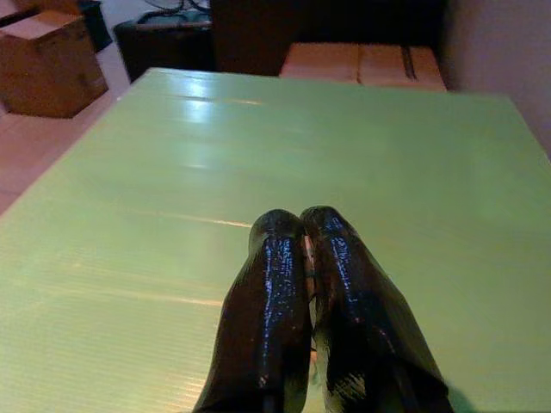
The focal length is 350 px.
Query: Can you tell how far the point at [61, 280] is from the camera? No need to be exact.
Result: 233 millimeters
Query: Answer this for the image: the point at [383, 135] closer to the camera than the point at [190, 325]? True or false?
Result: False
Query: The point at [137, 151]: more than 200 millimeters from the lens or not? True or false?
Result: True
